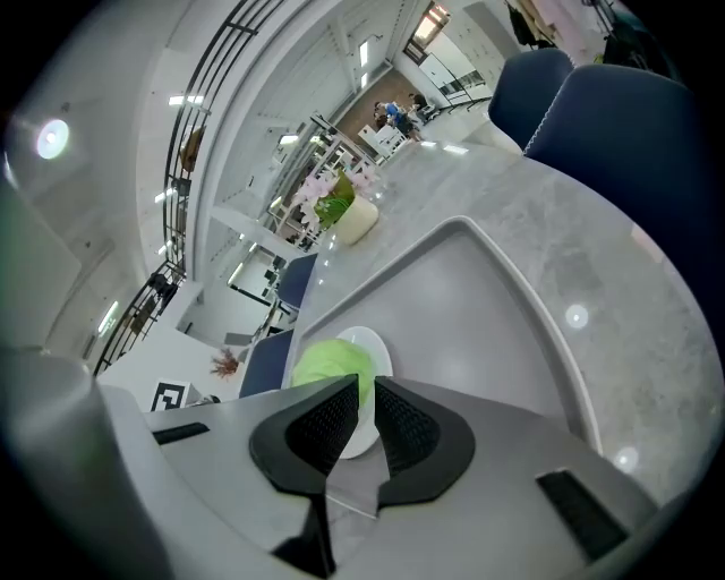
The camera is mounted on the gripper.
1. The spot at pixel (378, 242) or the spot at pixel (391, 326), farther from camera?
The spot at pixel (378, 242)
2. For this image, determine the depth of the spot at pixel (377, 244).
About 356mm
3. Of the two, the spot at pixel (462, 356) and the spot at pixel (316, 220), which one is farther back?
The spot at pixel (316, 220)
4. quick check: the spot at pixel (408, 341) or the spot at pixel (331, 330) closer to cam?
The spot at pixel (408, 341)
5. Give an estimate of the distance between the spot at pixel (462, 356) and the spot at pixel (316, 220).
About 394mm
